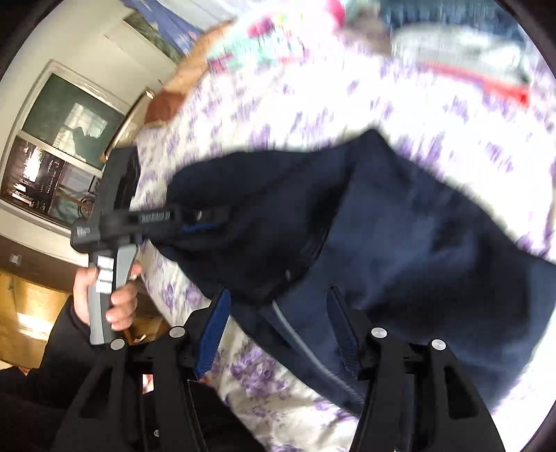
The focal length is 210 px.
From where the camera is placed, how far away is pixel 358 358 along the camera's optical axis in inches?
2.69

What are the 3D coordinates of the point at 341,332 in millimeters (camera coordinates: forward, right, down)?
(92, 31, 46)

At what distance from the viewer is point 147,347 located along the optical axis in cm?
6.9

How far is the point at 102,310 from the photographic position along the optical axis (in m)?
0.18

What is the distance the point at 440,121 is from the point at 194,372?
33.4 centimetres

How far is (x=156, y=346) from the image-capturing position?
0.07 meters

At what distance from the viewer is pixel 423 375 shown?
0.177ft

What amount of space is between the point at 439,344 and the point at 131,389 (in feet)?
0.39

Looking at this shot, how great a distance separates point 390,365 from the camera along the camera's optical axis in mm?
56

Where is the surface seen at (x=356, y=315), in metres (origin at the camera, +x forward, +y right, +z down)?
(0.089, 0.037, 0.036)

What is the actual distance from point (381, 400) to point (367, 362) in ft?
0.07

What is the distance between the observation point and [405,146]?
0.678ft

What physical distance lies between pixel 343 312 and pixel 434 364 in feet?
0.17

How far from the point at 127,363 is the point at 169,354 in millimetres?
19

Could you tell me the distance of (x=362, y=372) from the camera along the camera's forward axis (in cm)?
6.3

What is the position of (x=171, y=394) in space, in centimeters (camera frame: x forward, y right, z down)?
(4.5, -3.2, 4.7)

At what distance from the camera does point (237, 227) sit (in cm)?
27.3
